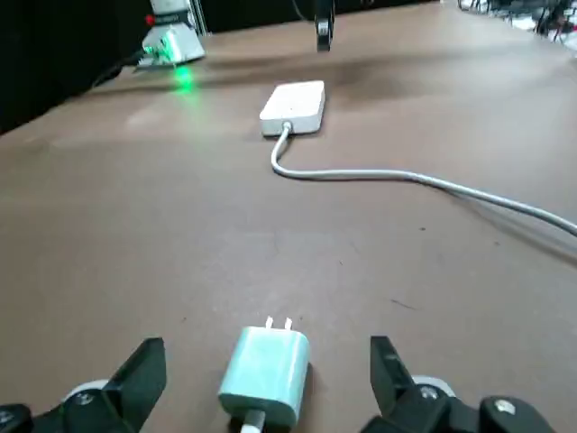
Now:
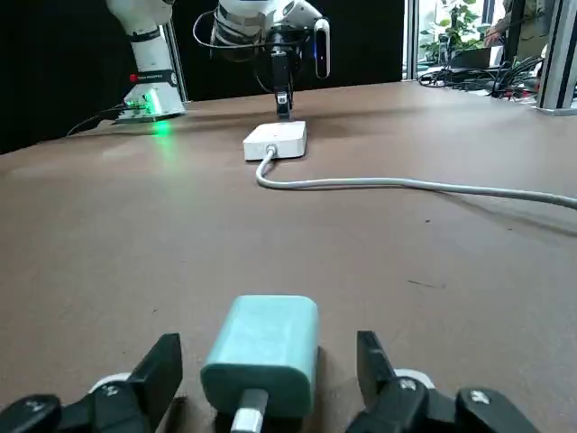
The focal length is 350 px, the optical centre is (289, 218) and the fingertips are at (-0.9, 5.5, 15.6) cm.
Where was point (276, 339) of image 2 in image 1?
[272, 375]
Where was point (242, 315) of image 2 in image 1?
[247, 349]
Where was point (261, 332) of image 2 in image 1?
[261, 367]
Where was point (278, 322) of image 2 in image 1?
[274, 358]
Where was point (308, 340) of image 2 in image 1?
[297, 375]
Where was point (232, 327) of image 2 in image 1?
[239, 360]
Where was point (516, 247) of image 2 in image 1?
[500, 267]
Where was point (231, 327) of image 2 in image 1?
[238, 361]
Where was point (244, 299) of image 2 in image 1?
[250, 331]
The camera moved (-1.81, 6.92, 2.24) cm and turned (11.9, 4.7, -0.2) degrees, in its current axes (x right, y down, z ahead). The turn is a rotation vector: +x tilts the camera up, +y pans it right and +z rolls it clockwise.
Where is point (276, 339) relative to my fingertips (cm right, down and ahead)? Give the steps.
Same point in image 1: (272, 375)
Lens distortion: small
Without the rotation = (272, 375) rotated by (-11.9, -4.7, 0.2) degrees = (238, 475)
Disparity in y = 475 - 339 = 136 px
Pixels from centre = 475 - 218 = 257 px
Depth = (focal length * move down - pixels from centre * move ahead) / disparity = (350 * 6.92 - 257 * 2.24) / 136 = (2422 - 575.68) / 136 = 1846.32 / 136 = 13.6 cm
Right of the camera = (x - centre x) * depth / focal length = (276 - 289) * 13.6 / 350 = -0.5 cm
Down from the camera = (y - centre y) * depth / focal length = (339 - 218) * 13.6 / 350 = 4.7 cm
Offset = (right, down, depth) - fingertips = (-0.5, 4.7, 13.6) - (-0.9, 5.5, 15.6) = (0.4, -0.8, -2.0) cm
Between the fingers? yes
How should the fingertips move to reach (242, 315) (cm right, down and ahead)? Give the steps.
Same point in image 1: (247, 349)
Lens distortion: small
Without the rotation = (247, 349) rotated by (-11.9, -4.7, 0.2) degrees = (210, 443)
Disparity in y = 443 - 315 = 128 px
Pixels from centre = 443 - 218 = 225 px
Depth = (focal length * move down - pixels from centre * move ahead) / disparity = (350 * 6.92 - 225 * 2.24) / 128 = (2422 - 504) / 128 = 1918 / 128 = 15.0 cm
Right of the camera = (x - centre x) * depth / focal length = (242 - 289) * 15.0 / 350 = -2.0 cm
Down from the camera = (y - centre y) * depth / focal length = (315 - 218) * 15.0 / 350 = 4.2 cm
Offset = (right, down, depth) - fingertips = (-2.0, 4.2, 15.0) - (-0.9, 5.5, 15.6) = (-1.1, -1.3, -0.6) cm
Between the fingers? maybe
